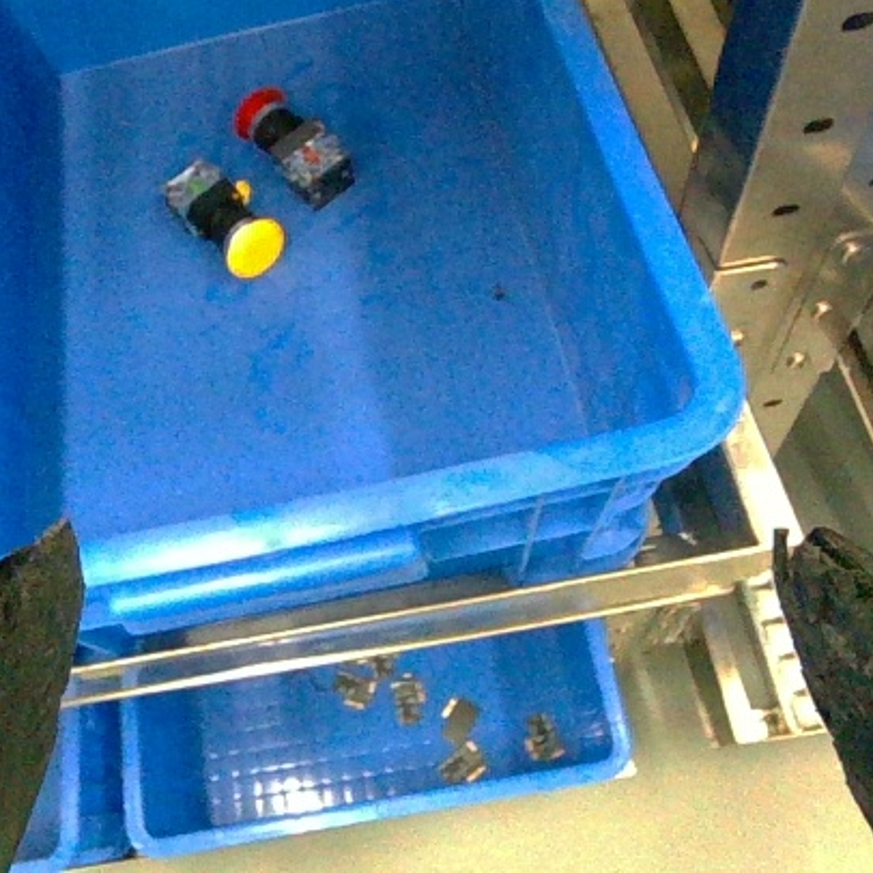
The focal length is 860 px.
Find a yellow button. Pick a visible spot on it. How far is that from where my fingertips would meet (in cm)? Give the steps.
Where the fingertips would meet: pixel (422, 560), depth ≈ 10.0 cm
Yellow button: pixel (256, 239), depth ≈ 51.0 cm
Ahead = object depth - fingertip depth = 51.0 - 10.0 = 41.0 cm
Right of the fingertips ≈ -6.6 cm
Down from the fingertips ≈ -9.9 cm
Total distance = sqrt(ahead^2 + right^2 + down^2) = sqrt(41.0^2 + (-6.6)^2 + (-9.9)^2) = 42.7 cm
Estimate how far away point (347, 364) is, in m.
0.489
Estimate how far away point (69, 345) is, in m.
0.522
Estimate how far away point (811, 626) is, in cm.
9.3
